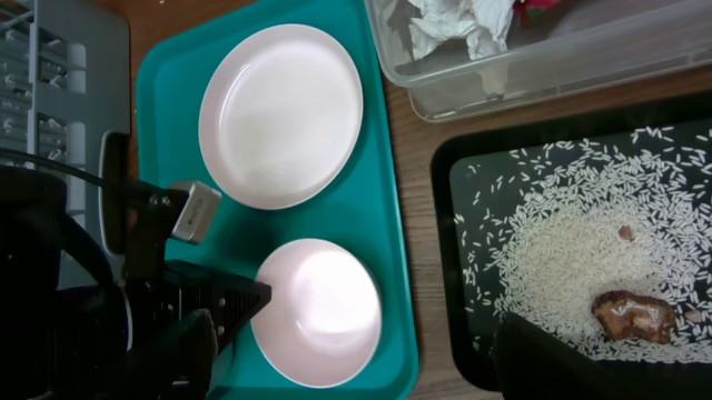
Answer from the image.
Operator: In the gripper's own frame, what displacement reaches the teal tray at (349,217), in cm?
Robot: The fingertips will meet the teal tray at (349,217) after a gripper-frame move of 0.4 cm to the left, 8.7 cm down and 23.1 cm forward.
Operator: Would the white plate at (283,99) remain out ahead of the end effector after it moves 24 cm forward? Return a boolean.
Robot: True
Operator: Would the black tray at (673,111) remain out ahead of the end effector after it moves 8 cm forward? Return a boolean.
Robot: True
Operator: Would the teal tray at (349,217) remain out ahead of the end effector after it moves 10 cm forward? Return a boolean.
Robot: True
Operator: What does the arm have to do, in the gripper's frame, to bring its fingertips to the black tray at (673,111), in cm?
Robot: You'd move 22.5 cm to the right, 2.2 cm up and 18.4 cm forward.
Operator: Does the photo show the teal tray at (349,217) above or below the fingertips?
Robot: The teal tray at (349,217) appears above the fingertips in the photo.
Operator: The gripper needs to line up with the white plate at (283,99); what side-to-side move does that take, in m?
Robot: Roughly 0.074 m to the left.
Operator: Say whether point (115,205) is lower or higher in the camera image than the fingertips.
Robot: Point (115,205) is higher in the camera image.
